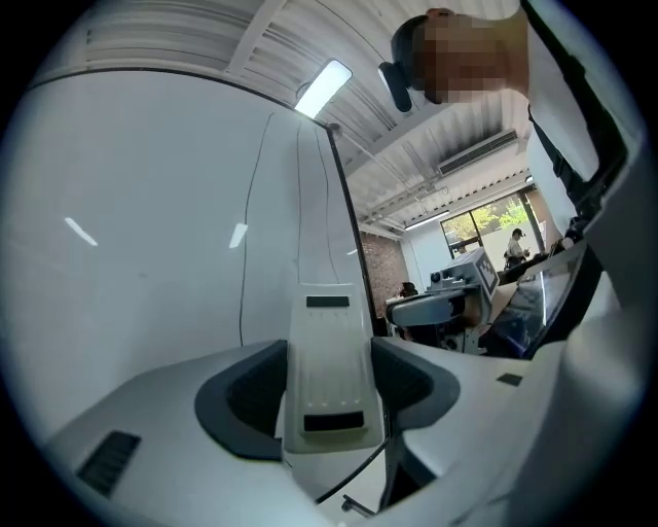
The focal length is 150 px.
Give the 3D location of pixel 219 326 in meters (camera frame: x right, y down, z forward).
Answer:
(-0.126, 0.079, 0.148)

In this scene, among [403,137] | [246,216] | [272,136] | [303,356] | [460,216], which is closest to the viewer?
[303,356]

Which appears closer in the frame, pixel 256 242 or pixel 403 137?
pixel 256 242

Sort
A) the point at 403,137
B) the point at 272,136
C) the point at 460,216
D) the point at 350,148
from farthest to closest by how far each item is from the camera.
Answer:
1. the point at 460,216
2. the point at 350,148
3. the point at 403,137
4. the point at 272,136

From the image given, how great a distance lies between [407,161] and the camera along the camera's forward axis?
219.4cm

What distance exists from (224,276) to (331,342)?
14.9cm

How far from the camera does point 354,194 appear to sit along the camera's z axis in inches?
117.28

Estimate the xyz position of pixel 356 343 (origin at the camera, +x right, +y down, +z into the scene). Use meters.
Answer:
(0.021, 0.064, 0.107)

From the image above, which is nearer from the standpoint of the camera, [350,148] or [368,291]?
[368,291]

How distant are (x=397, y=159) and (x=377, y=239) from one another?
2348mm

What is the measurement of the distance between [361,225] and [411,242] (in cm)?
233.9

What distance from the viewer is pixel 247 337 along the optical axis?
6.49 inches

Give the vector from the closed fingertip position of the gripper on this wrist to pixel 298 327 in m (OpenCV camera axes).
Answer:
(-0.031, 0.000, 0.001)

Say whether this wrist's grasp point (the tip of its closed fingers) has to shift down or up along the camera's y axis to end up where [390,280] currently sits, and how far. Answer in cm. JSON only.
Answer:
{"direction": "down", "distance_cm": 55.3}

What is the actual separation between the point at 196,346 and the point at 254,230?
0.165m

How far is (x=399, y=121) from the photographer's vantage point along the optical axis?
4.850 ft

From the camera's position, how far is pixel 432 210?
4307 millimetres

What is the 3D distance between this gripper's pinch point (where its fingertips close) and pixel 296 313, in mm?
35

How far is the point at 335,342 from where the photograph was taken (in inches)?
4.23

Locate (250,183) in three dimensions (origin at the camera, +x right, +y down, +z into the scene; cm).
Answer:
(-12.7, -12.1, 22.2)

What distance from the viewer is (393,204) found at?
3403 mm

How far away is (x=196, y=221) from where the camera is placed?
159mm

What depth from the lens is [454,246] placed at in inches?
159.29

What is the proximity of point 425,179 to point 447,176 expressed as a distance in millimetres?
570

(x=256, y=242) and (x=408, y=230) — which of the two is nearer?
(x=256, y=242)

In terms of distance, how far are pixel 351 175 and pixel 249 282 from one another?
96.39 inches

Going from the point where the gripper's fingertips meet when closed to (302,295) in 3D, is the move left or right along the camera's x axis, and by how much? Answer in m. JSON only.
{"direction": "left", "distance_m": 0.029}
